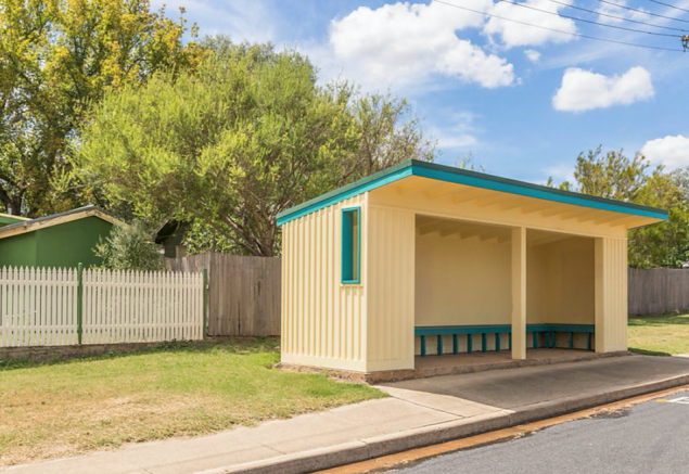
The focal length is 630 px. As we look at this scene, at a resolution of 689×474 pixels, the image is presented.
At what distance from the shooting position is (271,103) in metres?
17.1

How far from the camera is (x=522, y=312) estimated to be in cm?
1162

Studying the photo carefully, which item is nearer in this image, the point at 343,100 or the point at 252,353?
the point at 252,353

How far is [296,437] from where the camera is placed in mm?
6441

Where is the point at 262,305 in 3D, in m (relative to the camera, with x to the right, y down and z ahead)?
(-2.05, 1.70, 15.71)

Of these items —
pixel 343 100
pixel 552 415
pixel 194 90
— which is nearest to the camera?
pixel 552 415

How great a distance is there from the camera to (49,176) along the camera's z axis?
2744 centimetres

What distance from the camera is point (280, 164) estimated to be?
1675 cm

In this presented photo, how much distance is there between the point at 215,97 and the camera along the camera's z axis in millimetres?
16953

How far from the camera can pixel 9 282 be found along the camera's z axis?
12.0m

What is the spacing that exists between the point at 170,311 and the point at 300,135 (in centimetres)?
604

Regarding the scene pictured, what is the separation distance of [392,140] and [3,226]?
11910mm

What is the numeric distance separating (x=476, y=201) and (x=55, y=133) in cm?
2179

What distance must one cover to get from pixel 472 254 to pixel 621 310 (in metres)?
3.58

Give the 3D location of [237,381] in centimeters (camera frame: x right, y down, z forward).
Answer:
(-155, 209, 916)

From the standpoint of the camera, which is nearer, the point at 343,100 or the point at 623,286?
the point at 623,286

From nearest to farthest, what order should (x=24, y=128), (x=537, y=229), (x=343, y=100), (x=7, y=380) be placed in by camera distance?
(x=7, y=380) < (x=537, y=229) < (x=343, y=100) < (x=24, y=128)

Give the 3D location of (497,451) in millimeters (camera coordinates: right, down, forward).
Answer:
(1557, 2186, 6441)

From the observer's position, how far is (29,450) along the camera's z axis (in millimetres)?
5750

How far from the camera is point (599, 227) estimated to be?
13.4 m

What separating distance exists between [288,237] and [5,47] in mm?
20866

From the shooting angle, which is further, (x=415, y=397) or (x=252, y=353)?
(x=252, y=353)

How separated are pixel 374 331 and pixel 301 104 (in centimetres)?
974
